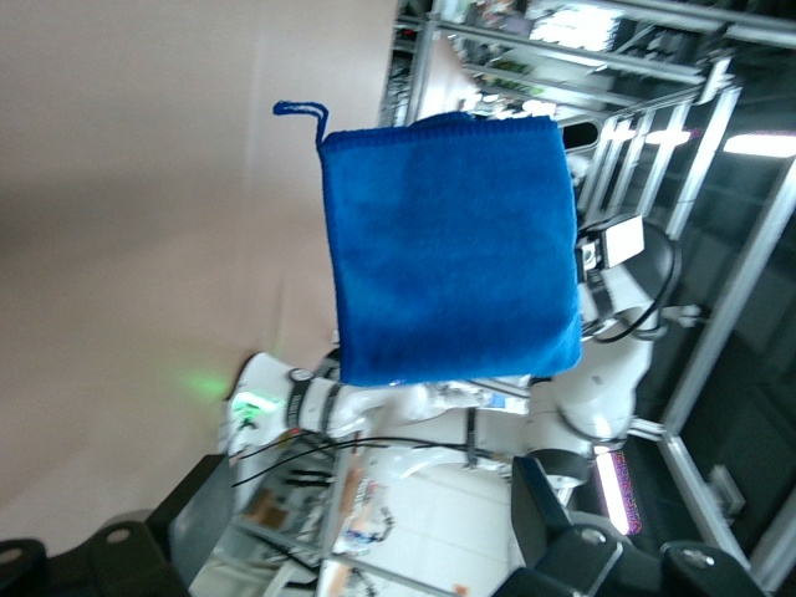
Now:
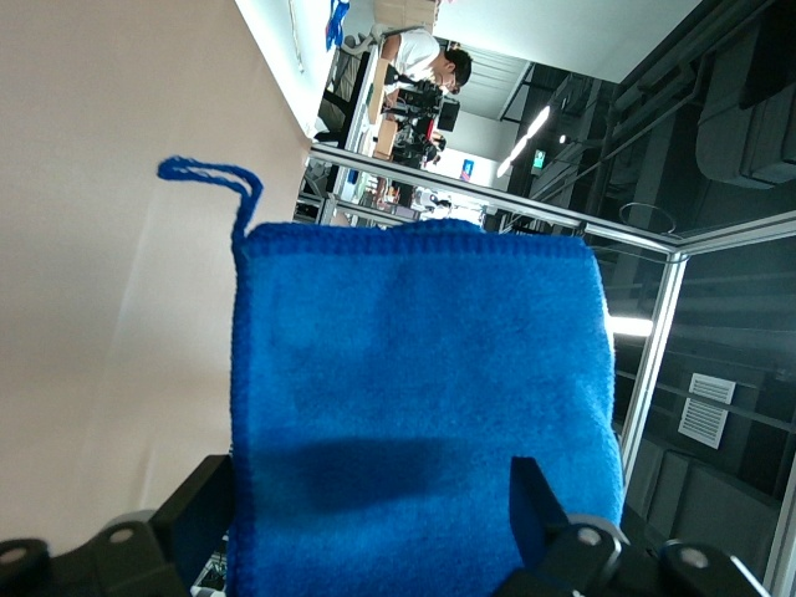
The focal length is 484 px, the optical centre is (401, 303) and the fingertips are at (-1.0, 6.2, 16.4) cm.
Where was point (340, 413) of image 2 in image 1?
[388, 239]
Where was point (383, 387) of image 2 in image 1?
[410, 223]
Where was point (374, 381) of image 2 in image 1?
[405, 219]
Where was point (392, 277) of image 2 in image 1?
[409, 157]
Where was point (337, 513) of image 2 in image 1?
[392, 297]
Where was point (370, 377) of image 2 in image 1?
[402, 217]
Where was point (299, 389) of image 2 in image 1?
[363, 227]
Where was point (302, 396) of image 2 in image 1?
[366, 230]
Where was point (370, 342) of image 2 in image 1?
[400, 197]
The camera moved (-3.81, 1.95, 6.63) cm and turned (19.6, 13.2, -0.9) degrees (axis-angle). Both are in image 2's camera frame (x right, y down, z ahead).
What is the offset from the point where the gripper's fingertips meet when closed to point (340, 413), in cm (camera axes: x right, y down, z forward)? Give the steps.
In image 1: (388, 239)
Lens distortion: small
Corrected for the turn = (388, 239) rotated by (-19.6, -13.2, 0.9) degrees = (271, 407)
Disparity in x = 271 - 340 = -69 px
Pixels from centre = 271 - 401 = -130 px
Depth = (focal length · move right - pixels from centre · move ahead) / disparity = (484 · (-3.81) - (-130) · 6.63) / (-69) = (-1844.04 - (-861.9)) / (-69) = -982.14 / (-69) = 14.2 cm
Right of the camera = (x - centre x) · depth / focal length = (340 - 401) · 14.2 / 484 = -1.8 cm
Down from the camera = (y - centre y) · depth / focal length = (413 - 303) · 14.2 / 484 = 3.2 cm
Offset = (right, down, depth) - fingertips = (-1.8, 3.2, 14.2) - (-1.0, 6.2, 16.4) = (-0.8, -3.0, -2.2) cm
If I closed now, would that point be between the fingertips? no
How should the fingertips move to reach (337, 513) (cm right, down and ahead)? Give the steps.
In image 1: (392, 297)
Lens distortion: small
Corrected for the turn = (392, 297) rotated by (-19.6, -13.2, 0.9) degrees = (272, 471)
Disparity in x = 272 - 337 = -65 px
Pixels from centre = 272 - 401 = -129 px
Depth = (focal length · move right - pixels from centre · move ahead) / disparity = (484 · (-3.81) - (-129) · 6.63) / (-65) = (-1844.04 - (-855.27)) / (-65) = -988.77 / (-65) = 15.2 cm
Right of the camera = (x - centre x) · depth / focal length = (337 - 401) · 15.2 / 484 = -2.0 cm
Down from the camera = (y - centre y) · depth / focal length = (513 - 303) · 15.2 / 484 = 6.6 cm
Offset = (right, down, depth) - fingertips = (-2.0, 6.6, 15.2) - (-1.0, 6.2, 16.4) = (-1.0, 0.4, -1.2) cm
If I closed now, would that point be between the fingertips? yes
